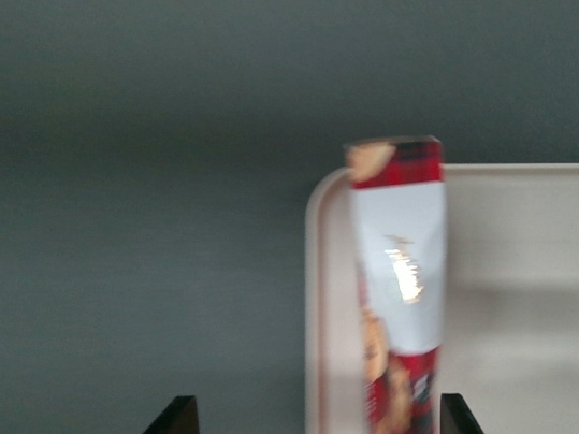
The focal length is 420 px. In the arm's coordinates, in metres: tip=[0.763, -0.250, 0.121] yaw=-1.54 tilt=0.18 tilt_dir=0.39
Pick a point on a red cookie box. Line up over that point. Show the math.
Red cookie box: pixel (399, 274)
Going straight down, the gripper lands at: (338, 343)
Gap right in the image ≈ 0.034 m
Gap up in the image ≈ 0.048 m
Image right, in the arm's axes = (cos(yaw), sin(yaw)) = (cos(-1.54), sin(-1.54)) = (0.031, -1.000)
Image up, in the arm's axes = (-sin(yaw), cos(yaw)) = (1.000, 0.031)
Move = gap right * image right + gap up * image up = 0.034 * (0.031, -1.000) + 0.048 * (1.000, 0.031) = (0.049, -0.033) m
Goal = tip + move = (0.763, -0.250) + (0.049, -0.033) = (0.812, -0.283) m
Length of the move = sqrt(0.049^2 + (-0.033)^2) = 0.059 m
Already lined up (within 0.02 m)? 0.059 >= 0.02, so no
